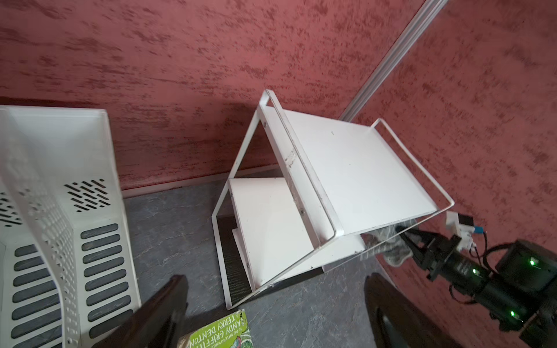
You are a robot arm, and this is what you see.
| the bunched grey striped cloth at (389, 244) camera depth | 44cm |
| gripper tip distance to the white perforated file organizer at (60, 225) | 42cm |
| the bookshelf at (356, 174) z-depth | 29cm |
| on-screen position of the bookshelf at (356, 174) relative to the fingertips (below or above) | above |
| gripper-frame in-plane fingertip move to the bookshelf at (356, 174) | 12cm to the right, 4cm down |
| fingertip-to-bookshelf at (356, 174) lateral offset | 12cm to the right |
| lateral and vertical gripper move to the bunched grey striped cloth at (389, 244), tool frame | 26cm to the right, 25cm down |
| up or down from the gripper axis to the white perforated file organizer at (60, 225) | down |
